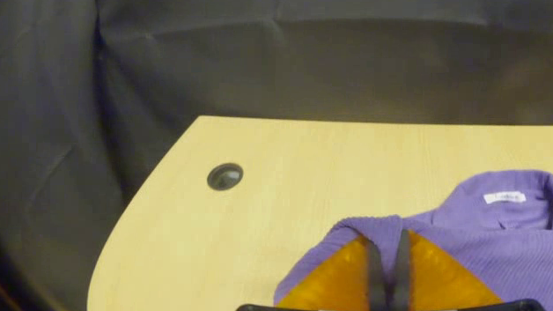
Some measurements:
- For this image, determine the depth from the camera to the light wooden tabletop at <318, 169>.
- 40.7cm from the camera.
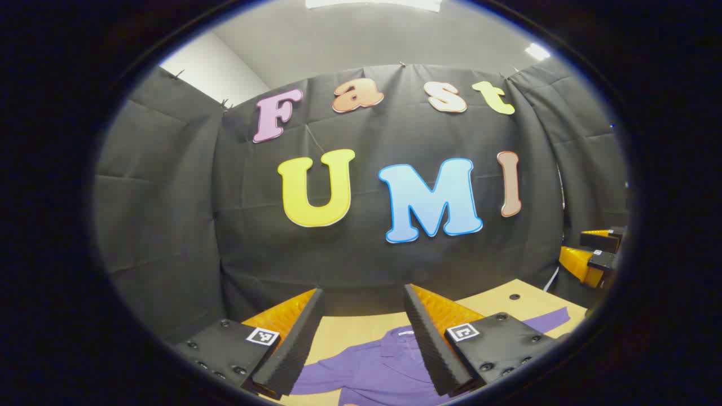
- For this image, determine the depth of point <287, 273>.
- 74.0cm from the camera.
